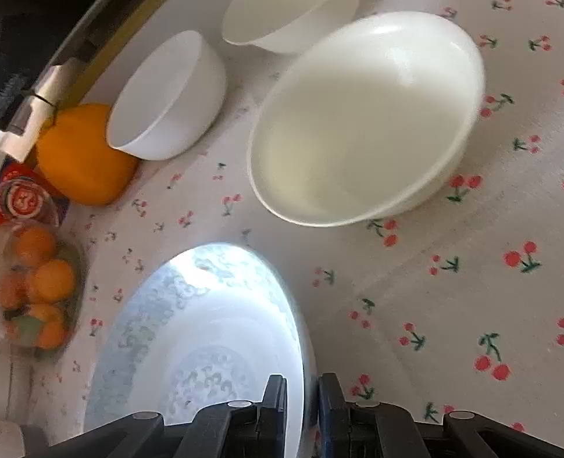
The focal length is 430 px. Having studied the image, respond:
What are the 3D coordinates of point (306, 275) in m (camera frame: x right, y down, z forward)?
(0.012, 0.022, 0.209)

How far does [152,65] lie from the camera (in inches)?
13.41

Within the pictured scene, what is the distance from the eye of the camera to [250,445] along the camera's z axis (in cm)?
8.7

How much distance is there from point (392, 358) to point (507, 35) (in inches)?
6.74

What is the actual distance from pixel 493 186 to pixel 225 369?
0.453 ft

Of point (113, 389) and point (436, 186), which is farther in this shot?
point (113, 389)

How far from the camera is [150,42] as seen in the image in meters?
0.376

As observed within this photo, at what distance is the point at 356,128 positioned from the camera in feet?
0.722

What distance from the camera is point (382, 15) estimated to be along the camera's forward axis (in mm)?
188

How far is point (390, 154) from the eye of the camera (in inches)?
8.06

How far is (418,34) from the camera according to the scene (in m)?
0.175

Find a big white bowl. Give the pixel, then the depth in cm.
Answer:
(366, 117), 21.7 cm

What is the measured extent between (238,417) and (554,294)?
0.387ft

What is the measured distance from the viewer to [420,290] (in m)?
0.169

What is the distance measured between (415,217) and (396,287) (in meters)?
0.032

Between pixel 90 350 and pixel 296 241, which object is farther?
pixel 90 350

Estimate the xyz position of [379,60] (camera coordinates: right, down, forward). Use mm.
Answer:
(46, -83, 198)

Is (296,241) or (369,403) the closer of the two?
(369,403)
